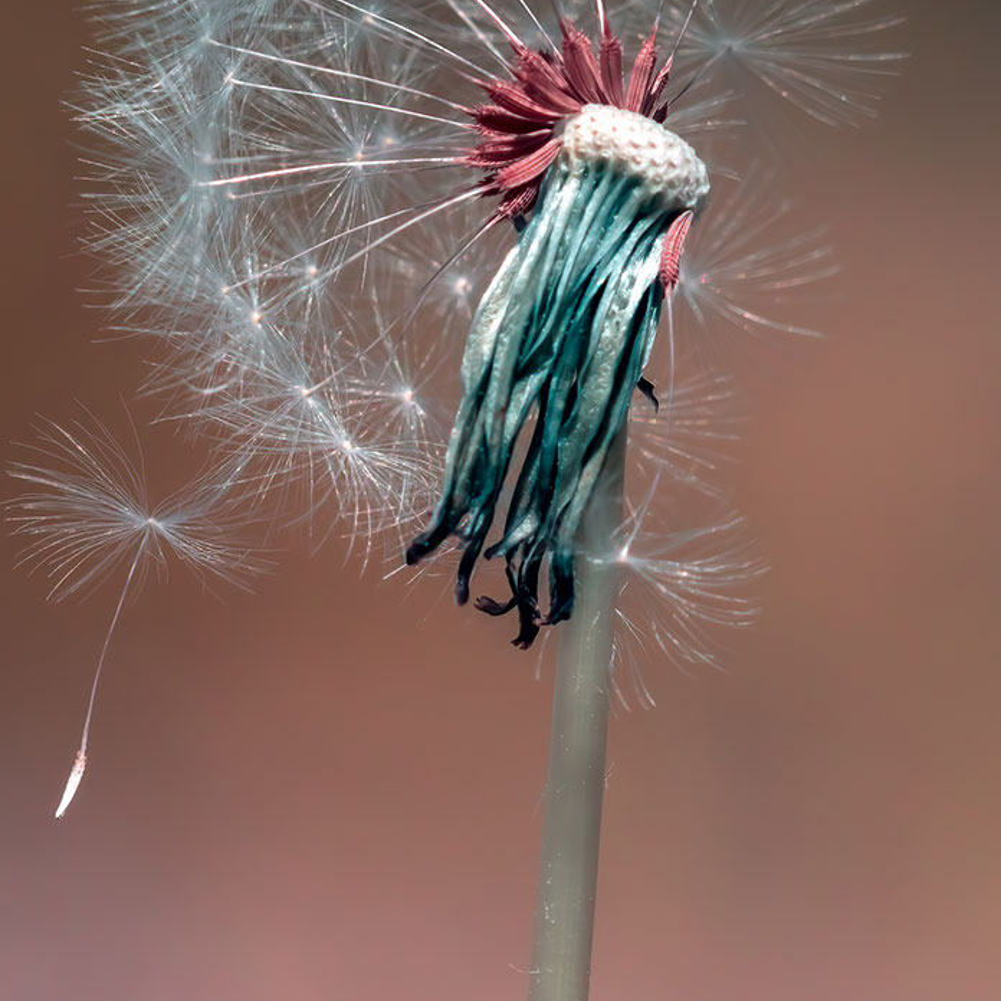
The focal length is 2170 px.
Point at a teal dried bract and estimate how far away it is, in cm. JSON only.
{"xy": [563, 355], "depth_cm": 10.0}
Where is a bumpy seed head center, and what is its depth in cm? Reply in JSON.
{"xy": [637, 154], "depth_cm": 9.8}
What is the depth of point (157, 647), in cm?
14.7
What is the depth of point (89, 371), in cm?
14.7
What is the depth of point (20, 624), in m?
0.148
